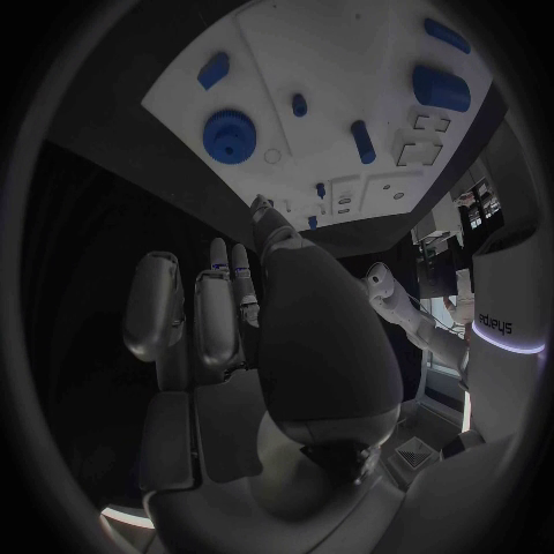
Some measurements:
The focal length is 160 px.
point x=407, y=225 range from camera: 38.0 cm
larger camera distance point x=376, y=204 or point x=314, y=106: point x=376, y=204
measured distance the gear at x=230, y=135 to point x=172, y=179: 12.9 cm
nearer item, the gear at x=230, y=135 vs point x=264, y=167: the gear at x=230, y=135
